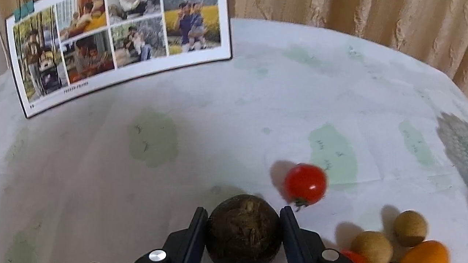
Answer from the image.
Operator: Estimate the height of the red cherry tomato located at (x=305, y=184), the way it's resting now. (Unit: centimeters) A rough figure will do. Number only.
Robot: 2
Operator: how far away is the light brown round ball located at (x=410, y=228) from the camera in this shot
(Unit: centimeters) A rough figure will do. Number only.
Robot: 12
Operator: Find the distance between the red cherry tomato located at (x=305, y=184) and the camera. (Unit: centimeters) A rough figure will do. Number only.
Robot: 14
